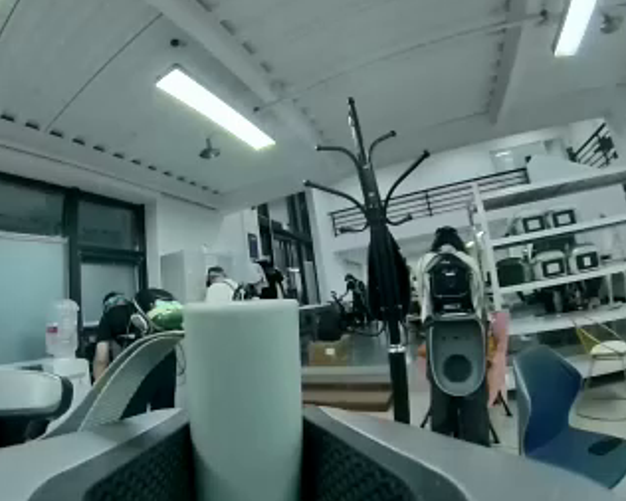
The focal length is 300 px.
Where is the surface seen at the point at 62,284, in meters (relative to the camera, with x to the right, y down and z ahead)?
(-2.505, 0.331, 2.344)

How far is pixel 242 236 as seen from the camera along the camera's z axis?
507.9 cm

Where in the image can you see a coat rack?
[381, 204]

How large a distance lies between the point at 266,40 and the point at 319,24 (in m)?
0.379

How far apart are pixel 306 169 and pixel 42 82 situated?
318.0 centimetres

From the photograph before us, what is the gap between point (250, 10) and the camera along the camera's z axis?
1.554m

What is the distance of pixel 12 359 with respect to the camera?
173.7 centimetres

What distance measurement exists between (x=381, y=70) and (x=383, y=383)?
301.0 centimetres

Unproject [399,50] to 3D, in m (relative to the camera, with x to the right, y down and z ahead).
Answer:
(0.721, -1.548, 2.126)

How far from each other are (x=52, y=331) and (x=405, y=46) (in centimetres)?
357.0

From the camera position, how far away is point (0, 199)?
1871mm

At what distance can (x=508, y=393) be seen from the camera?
99.24 inches

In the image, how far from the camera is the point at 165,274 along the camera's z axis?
3157 millimetres

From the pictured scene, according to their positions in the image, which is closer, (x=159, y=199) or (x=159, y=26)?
(x=159, y=26)

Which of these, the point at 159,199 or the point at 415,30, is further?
the point at 159,199

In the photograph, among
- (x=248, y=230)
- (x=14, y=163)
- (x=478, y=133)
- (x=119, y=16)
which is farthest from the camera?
(x=248, y=230)

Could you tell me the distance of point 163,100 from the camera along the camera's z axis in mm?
2121

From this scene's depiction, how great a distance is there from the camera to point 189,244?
3773 mm
